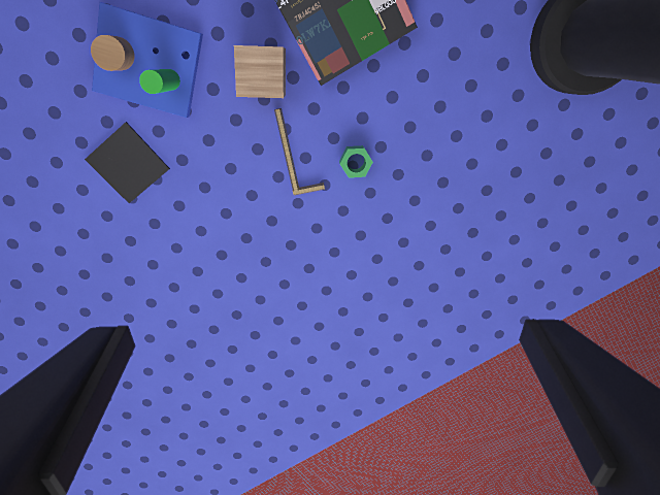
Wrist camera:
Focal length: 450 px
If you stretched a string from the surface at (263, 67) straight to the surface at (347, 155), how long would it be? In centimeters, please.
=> 10.1
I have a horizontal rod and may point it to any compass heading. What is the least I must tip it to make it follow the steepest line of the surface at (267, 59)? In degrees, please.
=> 0
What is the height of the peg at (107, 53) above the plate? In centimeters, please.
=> 2.0
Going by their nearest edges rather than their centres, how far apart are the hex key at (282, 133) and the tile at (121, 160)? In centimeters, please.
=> 10.4
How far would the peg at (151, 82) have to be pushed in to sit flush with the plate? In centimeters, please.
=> 4.7
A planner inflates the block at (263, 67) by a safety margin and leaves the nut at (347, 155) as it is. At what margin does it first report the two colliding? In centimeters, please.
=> 6.9
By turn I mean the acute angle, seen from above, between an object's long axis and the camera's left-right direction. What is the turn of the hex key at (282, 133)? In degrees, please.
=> 79
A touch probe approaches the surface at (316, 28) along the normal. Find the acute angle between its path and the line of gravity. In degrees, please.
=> 0
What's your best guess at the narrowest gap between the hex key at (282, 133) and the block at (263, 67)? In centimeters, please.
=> 1.1
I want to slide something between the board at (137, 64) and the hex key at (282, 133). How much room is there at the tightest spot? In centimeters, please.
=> 7.0
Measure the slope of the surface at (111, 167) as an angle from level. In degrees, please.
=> 0
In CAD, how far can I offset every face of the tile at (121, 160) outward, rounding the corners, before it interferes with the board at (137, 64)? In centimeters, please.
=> 1.9
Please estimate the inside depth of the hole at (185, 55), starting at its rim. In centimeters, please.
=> 0.7
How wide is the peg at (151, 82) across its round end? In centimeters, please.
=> 1.7
